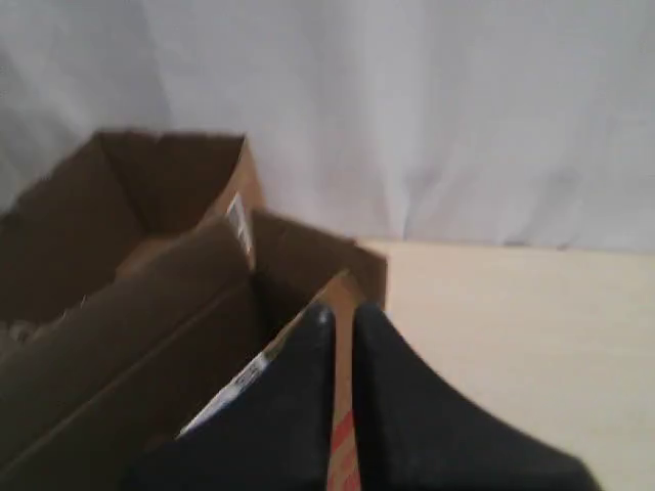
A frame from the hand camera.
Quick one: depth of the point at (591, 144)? approx. 57 cm
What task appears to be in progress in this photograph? The gripper appears to be reaching towards or handling an open cardboard box, although the exact aim is not clear.
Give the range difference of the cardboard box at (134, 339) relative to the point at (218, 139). approx. -25 cm
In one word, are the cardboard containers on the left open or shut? Open
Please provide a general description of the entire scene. Brown cardboard boxes with raised flaps stand on the left side of a pale, light-coloured surface. A creased white cloth or curtain hangs across the background, and the dark jaws of a gripper extend into view from the bottom. The right side of the surface appears empty.
